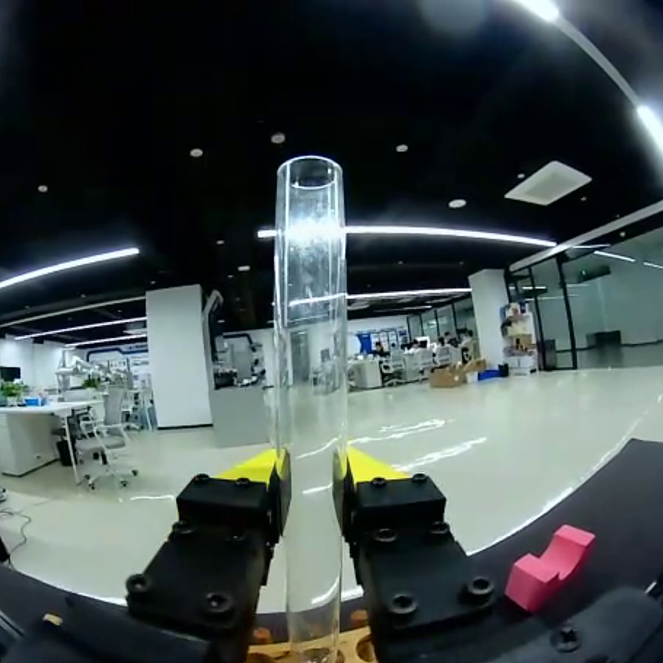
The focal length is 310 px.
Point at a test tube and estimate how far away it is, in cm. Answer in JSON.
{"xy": [308, 217], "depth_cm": 9.8}
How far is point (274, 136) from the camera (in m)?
2.469
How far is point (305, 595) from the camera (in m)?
0.090
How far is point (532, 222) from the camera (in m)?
3.955
